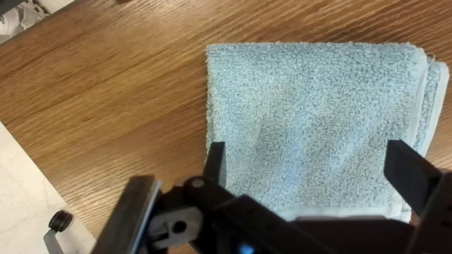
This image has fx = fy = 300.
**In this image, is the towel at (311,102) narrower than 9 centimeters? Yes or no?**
No

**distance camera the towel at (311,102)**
22.6 centimeters

